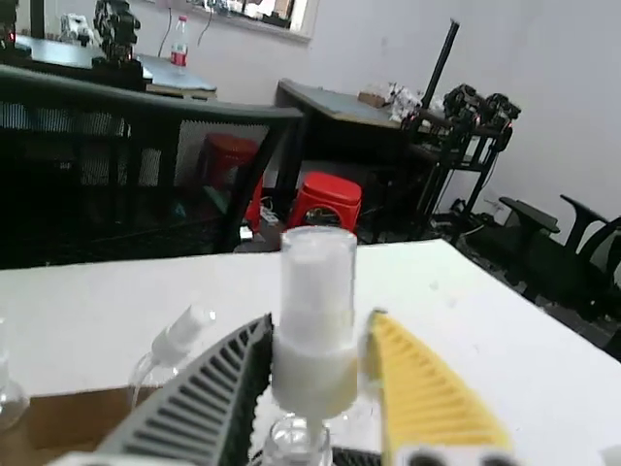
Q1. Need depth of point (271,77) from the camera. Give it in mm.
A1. approx. 2222 mm

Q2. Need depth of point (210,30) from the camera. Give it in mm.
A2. approx. 1985 mm

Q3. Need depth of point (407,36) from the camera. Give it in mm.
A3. approx. 2501 mm

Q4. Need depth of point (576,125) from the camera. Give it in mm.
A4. approx. 2300 mm

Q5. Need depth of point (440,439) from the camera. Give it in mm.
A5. approx. 78 mm

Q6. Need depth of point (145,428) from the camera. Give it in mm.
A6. approx. 81 mm

